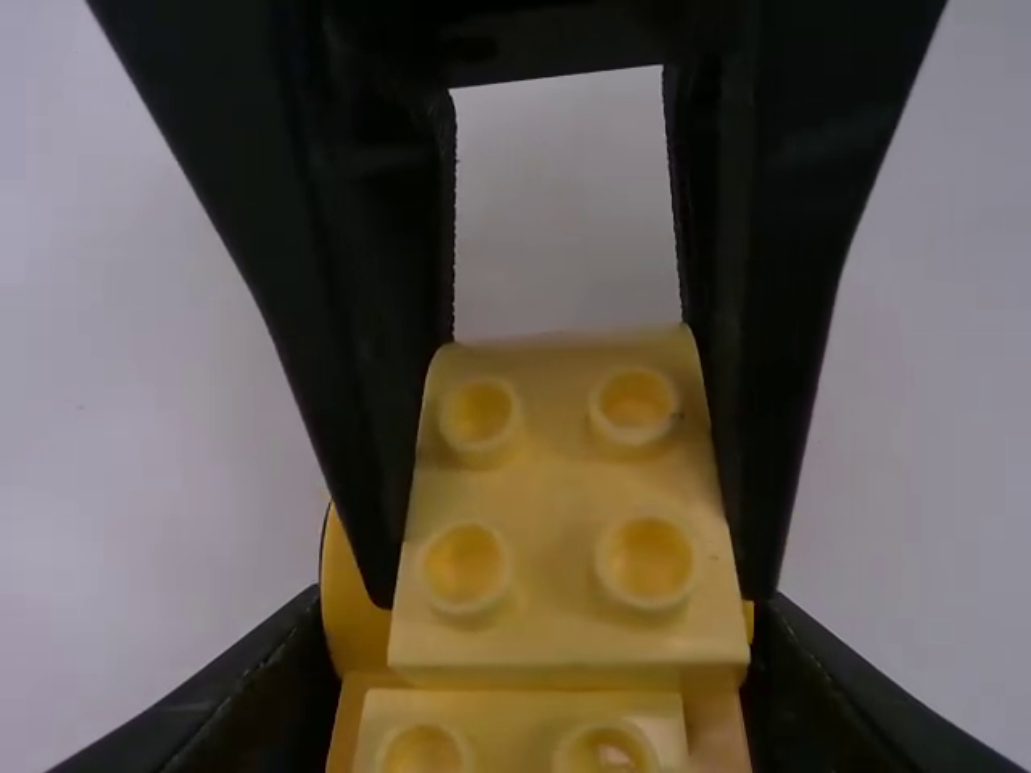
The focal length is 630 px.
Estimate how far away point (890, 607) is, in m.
0.103
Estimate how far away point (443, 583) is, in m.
0.060
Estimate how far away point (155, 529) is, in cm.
12.4
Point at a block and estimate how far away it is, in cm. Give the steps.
Pixel: (567, 556)
Endpoints: (409, 509), (720, 509)
Size in the image = 720 − 409 = 311 px
Physical size ≈ 3.1 cm
Distance from the camera = focal length × physical size / size in the image = 630 × 3.1 / 311 = 6.3 cm
